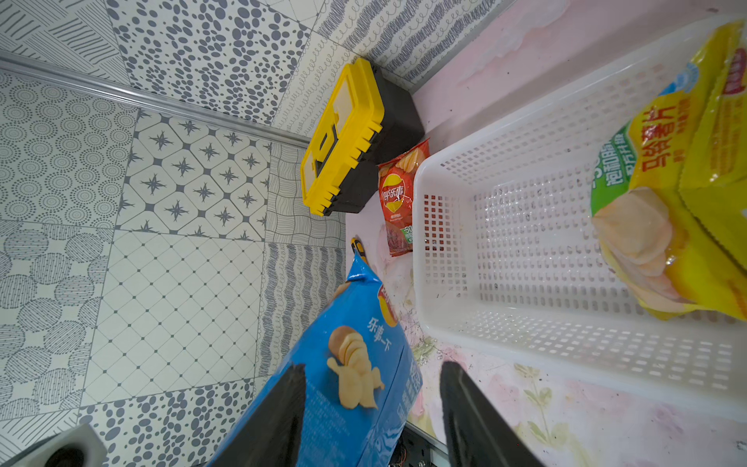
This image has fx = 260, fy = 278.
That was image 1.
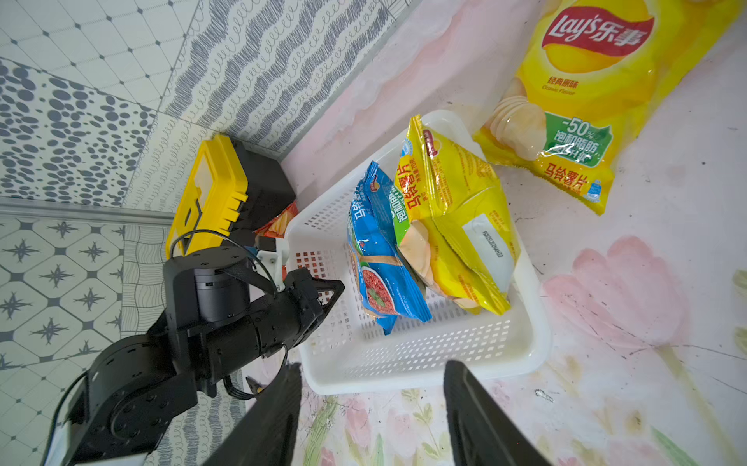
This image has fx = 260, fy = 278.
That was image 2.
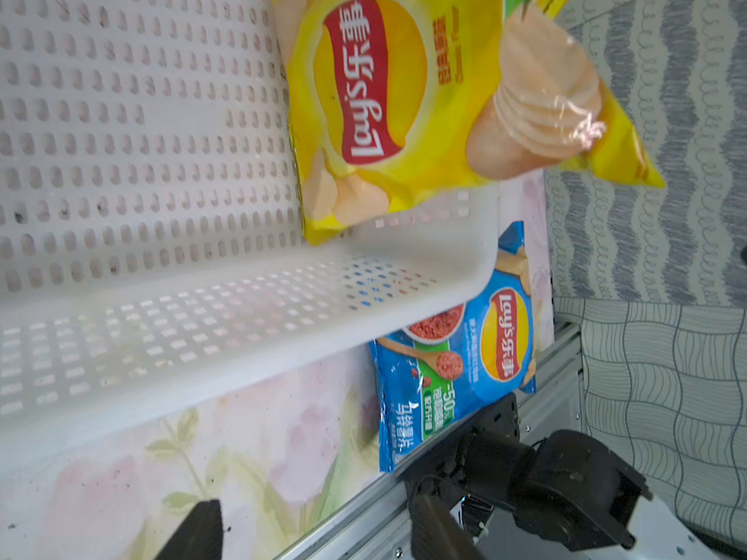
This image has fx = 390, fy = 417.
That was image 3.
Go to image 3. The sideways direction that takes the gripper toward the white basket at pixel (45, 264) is left.
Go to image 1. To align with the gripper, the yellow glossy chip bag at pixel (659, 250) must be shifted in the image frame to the left.
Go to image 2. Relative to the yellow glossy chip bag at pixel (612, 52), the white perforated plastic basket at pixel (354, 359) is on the left in the image.
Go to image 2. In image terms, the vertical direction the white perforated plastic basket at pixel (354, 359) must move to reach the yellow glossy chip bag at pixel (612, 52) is up.
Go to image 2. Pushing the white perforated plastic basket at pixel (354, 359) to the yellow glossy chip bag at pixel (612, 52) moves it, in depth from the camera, closer
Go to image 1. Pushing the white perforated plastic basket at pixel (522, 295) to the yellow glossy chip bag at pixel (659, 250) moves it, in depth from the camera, closer
